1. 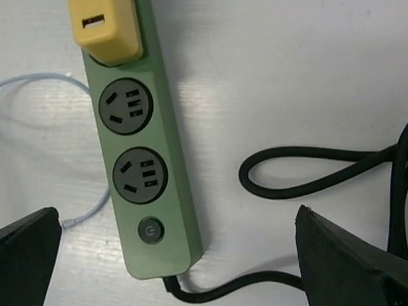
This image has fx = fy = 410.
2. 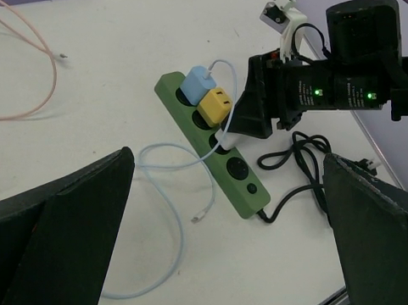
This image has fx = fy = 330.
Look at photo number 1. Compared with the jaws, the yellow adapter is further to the left in the image.
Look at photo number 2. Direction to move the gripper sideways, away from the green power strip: left.
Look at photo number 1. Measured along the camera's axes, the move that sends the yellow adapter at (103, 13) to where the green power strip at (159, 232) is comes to 3 cm right, 12 cm down and 5 cm forward.
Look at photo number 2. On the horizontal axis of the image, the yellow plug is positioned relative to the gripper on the left.
